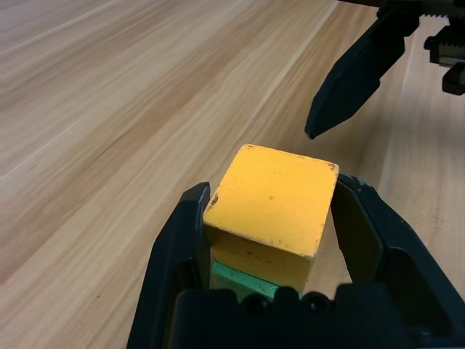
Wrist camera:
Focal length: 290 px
(1) How much is the width of the yellow block @ <265, 214>? I need it in cm. Digits only.
Solution: 4.1
(2) Say the depth of the yellow block @ <265, 214>. I need it in cm. Digits only.
Solution: 10.2
(3) What's the distance to the green block @ <244, 283> from the camera position? I need it in cm. Digits only.
Solution: 11.3
